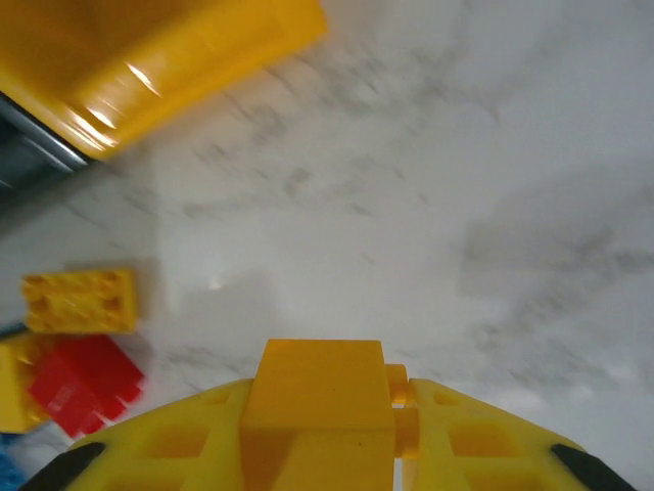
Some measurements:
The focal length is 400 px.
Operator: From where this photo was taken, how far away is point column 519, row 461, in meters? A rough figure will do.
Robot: 0.06 m
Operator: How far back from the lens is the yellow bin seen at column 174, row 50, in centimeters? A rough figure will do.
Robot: 15 cm
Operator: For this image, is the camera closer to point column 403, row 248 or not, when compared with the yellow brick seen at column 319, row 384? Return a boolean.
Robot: false
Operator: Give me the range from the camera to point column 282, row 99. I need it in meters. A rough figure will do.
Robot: 0.19 m
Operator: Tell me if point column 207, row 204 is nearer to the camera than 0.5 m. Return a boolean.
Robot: true
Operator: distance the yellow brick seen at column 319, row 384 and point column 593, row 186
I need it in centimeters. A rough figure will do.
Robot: 14 cm
